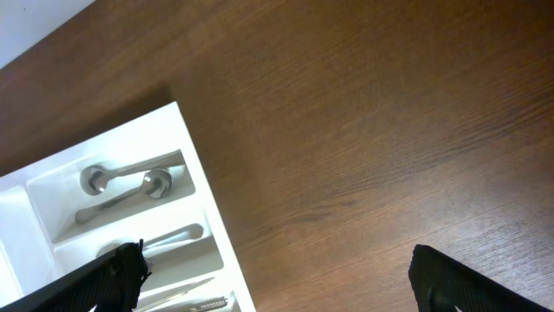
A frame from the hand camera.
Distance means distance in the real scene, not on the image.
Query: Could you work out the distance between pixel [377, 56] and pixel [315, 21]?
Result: About 9.1 cm.
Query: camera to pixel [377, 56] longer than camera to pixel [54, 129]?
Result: No.
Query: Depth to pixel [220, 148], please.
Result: About 39.2 cm.
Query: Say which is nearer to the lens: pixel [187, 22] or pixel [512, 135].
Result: Pixel [512, 135].
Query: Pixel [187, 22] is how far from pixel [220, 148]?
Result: About 17.9 cm.
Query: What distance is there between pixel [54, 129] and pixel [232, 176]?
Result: About 29.5 cm.
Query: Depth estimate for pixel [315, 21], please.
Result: About 35.8 cm.
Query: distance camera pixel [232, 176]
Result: About 39.2 cm.
